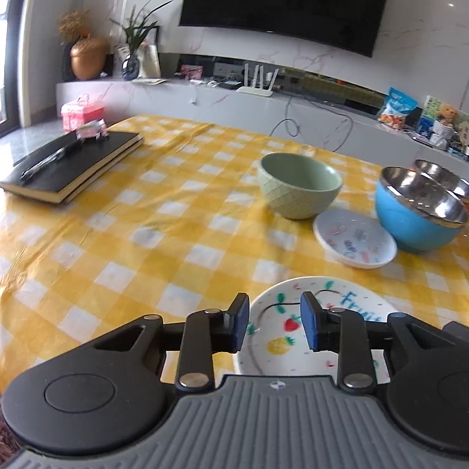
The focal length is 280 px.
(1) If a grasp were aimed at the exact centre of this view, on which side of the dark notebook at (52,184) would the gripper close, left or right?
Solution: right
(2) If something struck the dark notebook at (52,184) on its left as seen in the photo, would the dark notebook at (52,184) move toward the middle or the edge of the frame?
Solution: the middle
